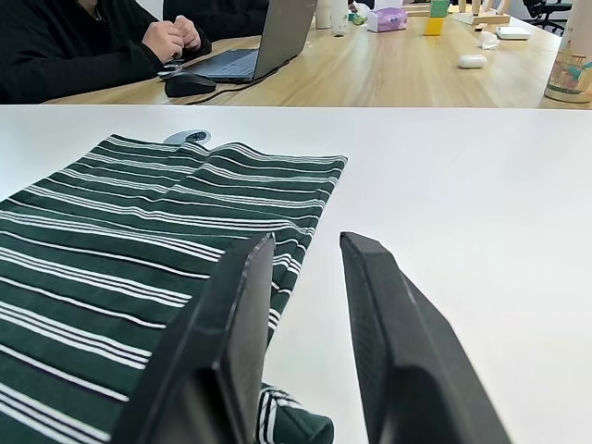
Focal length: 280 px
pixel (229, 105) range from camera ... 48.0 cm
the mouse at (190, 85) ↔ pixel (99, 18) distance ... 54.6 cm
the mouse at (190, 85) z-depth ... 54.7 cm
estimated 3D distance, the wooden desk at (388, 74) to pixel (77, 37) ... 85.3 cm
